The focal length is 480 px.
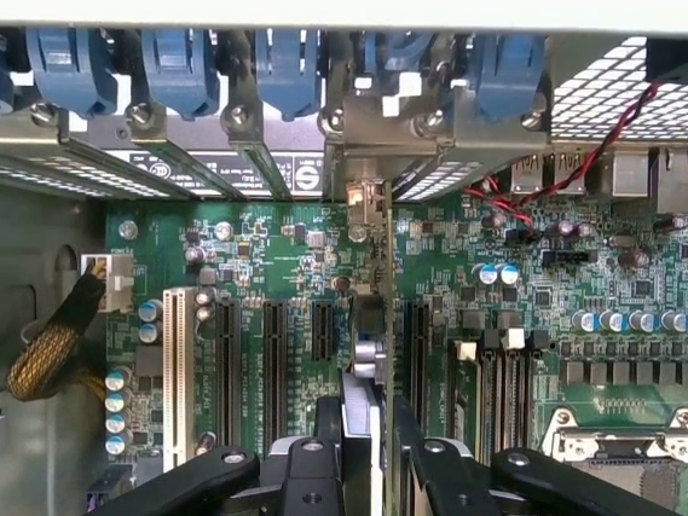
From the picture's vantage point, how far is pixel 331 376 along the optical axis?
21.0 cm

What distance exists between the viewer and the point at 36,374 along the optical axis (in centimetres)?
13.7

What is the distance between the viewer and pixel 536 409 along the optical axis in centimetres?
21.4

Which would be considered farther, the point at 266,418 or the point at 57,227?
the point at 266,418

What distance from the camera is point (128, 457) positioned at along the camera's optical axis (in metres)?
0.20

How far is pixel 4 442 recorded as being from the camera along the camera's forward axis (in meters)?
0.15

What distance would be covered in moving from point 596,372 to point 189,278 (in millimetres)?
182

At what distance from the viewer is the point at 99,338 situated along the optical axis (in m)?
0.20

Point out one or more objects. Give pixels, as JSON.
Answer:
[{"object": "silver end bracket", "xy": [365, 202]}]

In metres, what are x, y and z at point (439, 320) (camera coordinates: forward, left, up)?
(0.212, -0.042, -0.028)

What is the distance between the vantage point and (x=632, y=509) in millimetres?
84

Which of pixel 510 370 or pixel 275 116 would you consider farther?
pixel 510 370

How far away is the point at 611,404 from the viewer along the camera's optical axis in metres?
0.22

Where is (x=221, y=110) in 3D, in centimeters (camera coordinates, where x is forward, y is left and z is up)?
(9.7, 2.5, 3.0)

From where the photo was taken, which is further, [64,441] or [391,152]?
[64,441]

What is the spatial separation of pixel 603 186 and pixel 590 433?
108 millimetres

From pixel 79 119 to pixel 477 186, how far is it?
0.15 metres

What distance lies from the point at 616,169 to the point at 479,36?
0.13 m
